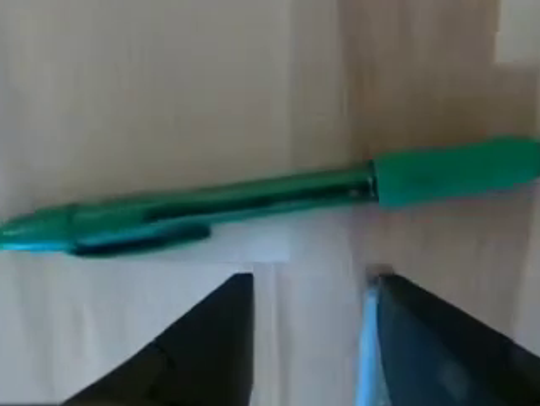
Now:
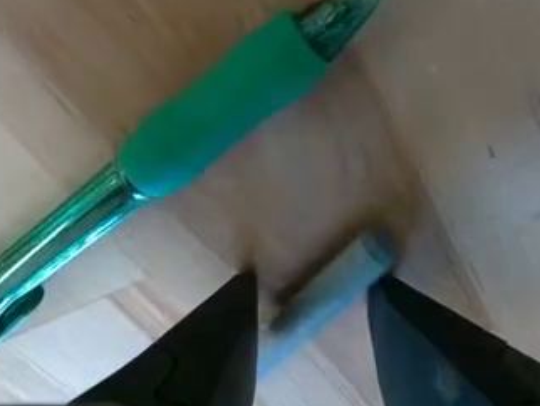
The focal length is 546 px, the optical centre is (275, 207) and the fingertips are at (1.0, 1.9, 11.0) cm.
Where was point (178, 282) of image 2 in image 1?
[309, 278]
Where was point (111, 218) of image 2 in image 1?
[304, 202]
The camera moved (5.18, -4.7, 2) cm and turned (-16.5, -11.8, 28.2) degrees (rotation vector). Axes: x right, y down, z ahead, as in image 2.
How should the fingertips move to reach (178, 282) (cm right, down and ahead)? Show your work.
Same point in image 1: (309, 278)
Lens distortion: small
With the camera's turn undone = (309, 278) rotated by (16.5, 11.8, -28.2) degrees = (414, 71)
Disparity in x = 414 - 178 = 236 px
Pixels from centre = 414 - 275 = 139 px
Depth = (focal length * move right - pixels from centre * move ahead) / disparity = (546 * 5.18 - 139 * 2) / 236 = (2828.28 - 278) / 236 = 2550.28 / 236 = 10.8 cm
Right of the camera = (x - centre x) * depth / focal length = (178 - 275) * 10.8 / 546 = -1.9 cm
Down from the camera = (y - centre y) * depth / focal length = (282 - 207) * 10.8 / 546 = 1.5 cm
Offset = (right, down, depth) - fingertips = (-1.9, 1.5, 10.8) - (1.0, 1.9, 11.0) = (-2.9, -0.4, -0.2) cm
If I closed now, would that point be between the fingertips? maybe
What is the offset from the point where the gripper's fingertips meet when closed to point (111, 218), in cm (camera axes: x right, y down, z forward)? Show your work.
Same point in image 1: (304, 202)
Lens distortion: small
With the camera's turn undone = (304, 202) rotated by (16.5, 11.8, -28.2) degrees = (373, 0)
Disparity in x = 373 - 111 = 262 px
Pixels from centre = 373 - 275 = 98 px
Depth = (focal length * move right - pixels from centre * move ahead) / disparity = (546 * 5.18 - 98 * 2) / 262 = (2828.28 - 196) / 262 = 2632.28 / 262 = 10.0 cm
Right of the camera = (x - centre x) * depth / focal length = (111 - 275) * 10.0 / 546 = -3.0 cm
Down from the camera = (y - centre y) * depth / focal length = (218 - 207) * 10.0 / 546 = 0.2 cm
Offset = (right, down, depth) - fingertips = (-3.0, 0.2, 10.0) - (1.0, 1.9, 11.0) = (-4.0, -1.7, -1.0) cm
If I closed now, would that point be between the fingertips? no
